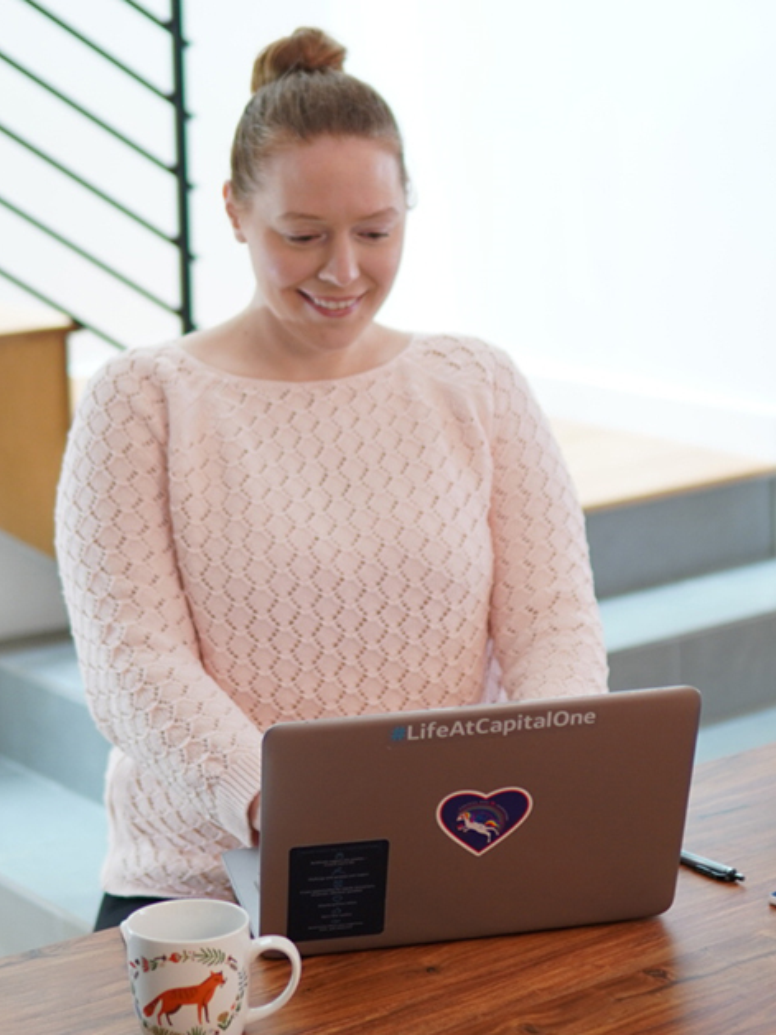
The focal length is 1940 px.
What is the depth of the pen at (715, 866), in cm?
156.3
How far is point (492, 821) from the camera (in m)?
1.40
